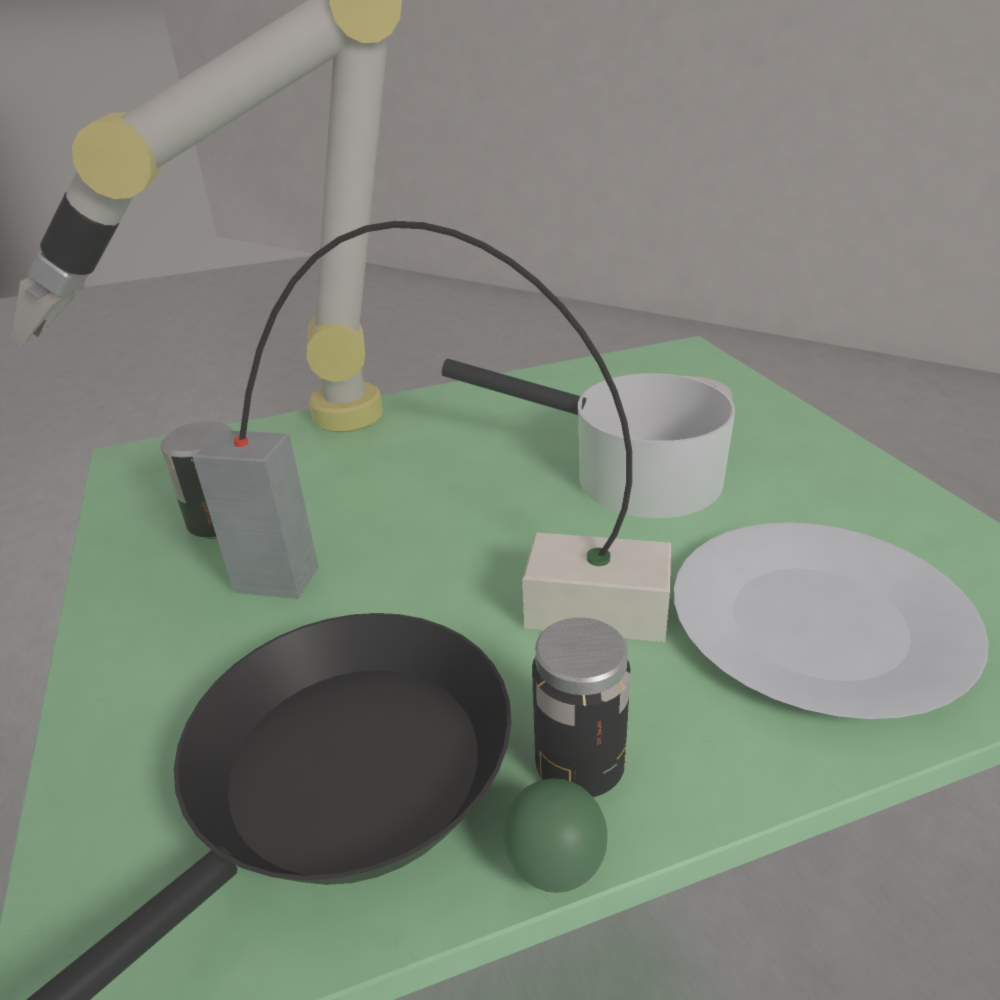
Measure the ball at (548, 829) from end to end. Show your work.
True size ≈ 6.4 cm
Endpoints: (516, 797), (593, 874)
Size in the image = sqrt((593 - 516)^2 + (874 - 797)^2) = 109 px
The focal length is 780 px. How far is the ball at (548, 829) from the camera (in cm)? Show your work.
Distance from the camera = focal length * true size / size in the image = 780 * 6.4 / 109 = 45.8 cm
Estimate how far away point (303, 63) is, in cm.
82.3
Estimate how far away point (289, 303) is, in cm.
412.9
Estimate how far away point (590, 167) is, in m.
3.582
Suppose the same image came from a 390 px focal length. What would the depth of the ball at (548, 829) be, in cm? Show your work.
Distance from the camera = focal length * true size / size in the image = 390 * 6.4 / 109 = 22.9 cm
